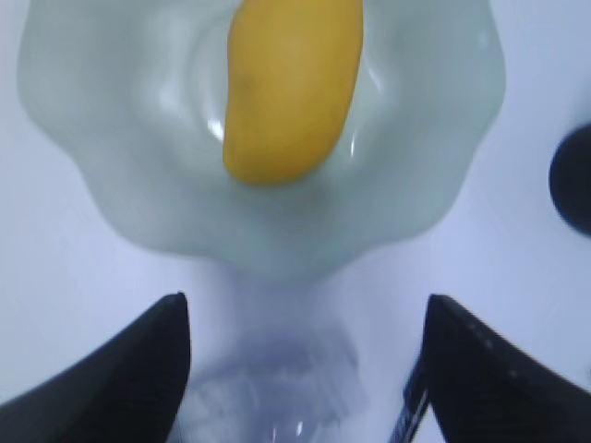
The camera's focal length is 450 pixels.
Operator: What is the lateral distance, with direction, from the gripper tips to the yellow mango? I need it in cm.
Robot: 0.5 centimeters to the left to line up with the yellow mango.
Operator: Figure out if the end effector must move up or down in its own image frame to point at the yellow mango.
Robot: The gripper should go up.
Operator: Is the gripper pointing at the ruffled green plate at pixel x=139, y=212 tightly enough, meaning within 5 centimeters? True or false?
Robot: False.
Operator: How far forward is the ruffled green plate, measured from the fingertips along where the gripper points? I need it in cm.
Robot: Close to 12.1 centimeters.
